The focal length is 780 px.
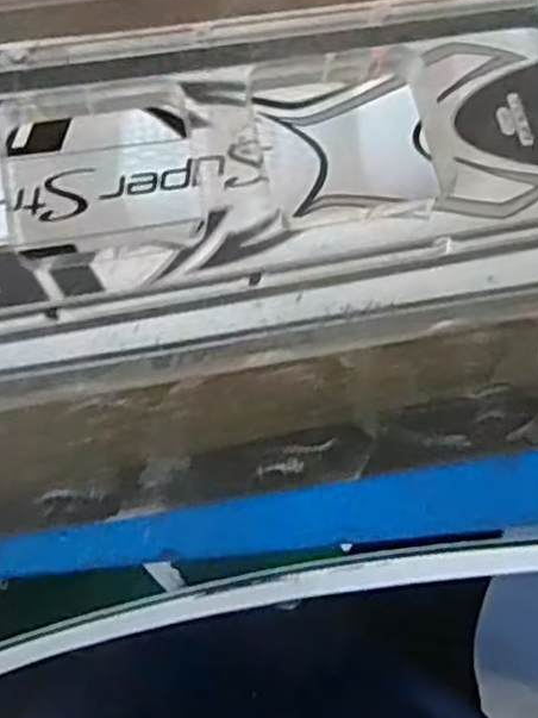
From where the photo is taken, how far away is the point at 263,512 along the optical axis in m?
0.290

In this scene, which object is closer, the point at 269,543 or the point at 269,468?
the point at 269,468

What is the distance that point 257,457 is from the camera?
266 millimetres

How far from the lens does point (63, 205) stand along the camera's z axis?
0.902ft

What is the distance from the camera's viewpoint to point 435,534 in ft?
0.989

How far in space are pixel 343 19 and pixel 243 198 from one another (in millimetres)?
80

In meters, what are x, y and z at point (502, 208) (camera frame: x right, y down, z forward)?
(0.085, -0.055, 0.286)

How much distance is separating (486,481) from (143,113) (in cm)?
19.0

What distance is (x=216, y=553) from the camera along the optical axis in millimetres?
286

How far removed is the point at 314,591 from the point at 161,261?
138 mm

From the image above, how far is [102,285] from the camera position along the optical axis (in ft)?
0.866

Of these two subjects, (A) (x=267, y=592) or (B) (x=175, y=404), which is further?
(A) (x=267, y=592)

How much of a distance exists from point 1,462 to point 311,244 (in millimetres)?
128

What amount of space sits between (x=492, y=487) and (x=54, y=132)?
0.695 ft

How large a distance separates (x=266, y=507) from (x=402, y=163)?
0.138 meters

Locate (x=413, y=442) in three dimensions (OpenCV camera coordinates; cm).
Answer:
(4.9, 2.8, 27.3)

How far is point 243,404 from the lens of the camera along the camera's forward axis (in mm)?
269

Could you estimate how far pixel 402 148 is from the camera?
29.3 cm

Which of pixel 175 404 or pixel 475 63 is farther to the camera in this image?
pixel 475 63

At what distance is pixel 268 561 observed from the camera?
0.293 metres

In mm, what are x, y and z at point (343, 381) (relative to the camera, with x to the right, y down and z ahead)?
(26, 8, 274)
